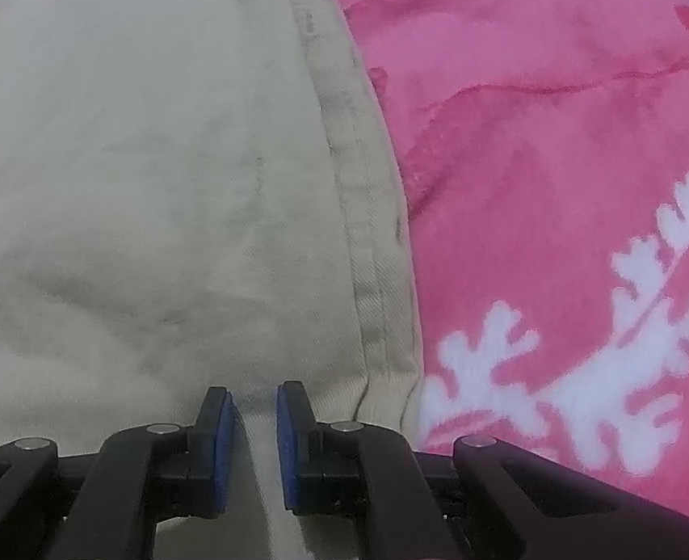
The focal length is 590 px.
Question: Is the surface at (448, 115) more than 15 centimetres from where the picture was taken?
Answer: yes

Question: How far does the surface at (409, 502) lie from the point of view of this shot, in cm?
Answer: About 7.6 centimetres.

Question: If you measured straight from the surface at (216, 122) to the surface at (23, 217) with a ruler, what would you get, in cm?
Answer: roughly 7.2 centimetres

Question: Check if the surface at (261, 536) is closer to camera than the surface at (23, 217).
Answer: yes

Question: distance camera the surface at (55, 549)
I need it in cm.
Answer: About 5.8 centimetres from the camera.

Question: Work out how far the surface at (510, 79) is from the camera's viewpoint. I need it in cm.
Answer: It's roughly 21.8 centimetres from the lens.

